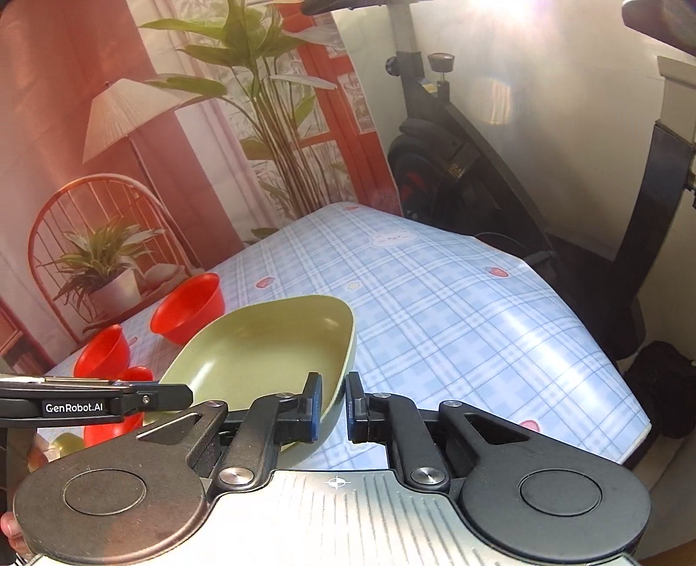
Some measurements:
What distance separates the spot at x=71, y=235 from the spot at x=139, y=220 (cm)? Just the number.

18.5

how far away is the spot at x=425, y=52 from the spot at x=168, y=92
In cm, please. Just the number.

55.5

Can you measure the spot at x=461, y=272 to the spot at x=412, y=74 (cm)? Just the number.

55.0

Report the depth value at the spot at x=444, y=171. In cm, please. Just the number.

67.7

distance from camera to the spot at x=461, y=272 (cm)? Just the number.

33.3

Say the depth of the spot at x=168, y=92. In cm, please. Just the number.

49.4

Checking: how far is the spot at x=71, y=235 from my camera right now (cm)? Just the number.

55.4

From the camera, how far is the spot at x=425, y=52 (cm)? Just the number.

54.0

